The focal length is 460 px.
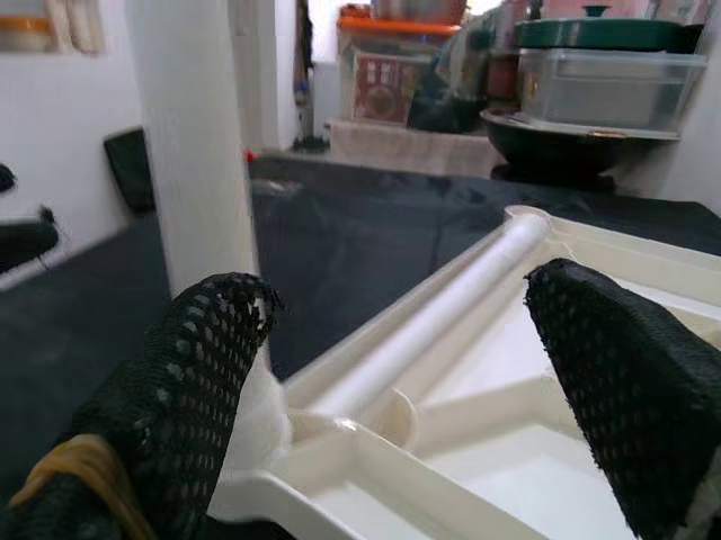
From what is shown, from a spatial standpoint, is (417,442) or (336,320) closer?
(417,442)

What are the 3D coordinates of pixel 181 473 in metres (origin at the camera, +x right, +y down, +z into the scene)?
(-0.025, 0.029, 0.063)

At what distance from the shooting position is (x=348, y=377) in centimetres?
28.1

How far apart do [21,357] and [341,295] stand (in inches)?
9.83

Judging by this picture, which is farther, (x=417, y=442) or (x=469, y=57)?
(x=469, y=57)

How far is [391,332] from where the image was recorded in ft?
1.097

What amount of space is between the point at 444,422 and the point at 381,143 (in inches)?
42.17

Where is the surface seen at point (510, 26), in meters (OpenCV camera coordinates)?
(0.375, -0.593, 1.133)

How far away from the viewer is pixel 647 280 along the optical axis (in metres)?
0.449

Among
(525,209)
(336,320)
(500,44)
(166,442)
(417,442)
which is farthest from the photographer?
(500,44)

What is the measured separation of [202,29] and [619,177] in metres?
0.944

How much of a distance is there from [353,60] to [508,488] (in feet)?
3.951

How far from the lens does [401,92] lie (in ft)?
4.020

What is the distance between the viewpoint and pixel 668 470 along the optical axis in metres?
0.061

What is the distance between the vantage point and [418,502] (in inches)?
8.52

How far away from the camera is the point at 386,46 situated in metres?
1.193

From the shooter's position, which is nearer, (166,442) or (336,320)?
(166,442)

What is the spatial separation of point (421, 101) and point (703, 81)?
63.2 cm

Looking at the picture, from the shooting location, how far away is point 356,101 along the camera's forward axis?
4.152ft

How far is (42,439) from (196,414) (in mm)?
266

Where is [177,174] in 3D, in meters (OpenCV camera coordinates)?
(-0.068, -0.032, 0.167)

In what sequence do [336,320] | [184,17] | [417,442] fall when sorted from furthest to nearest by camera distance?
[336,320] → [417,442] → [184,17]

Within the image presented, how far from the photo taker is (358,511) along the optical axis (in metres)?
0.216
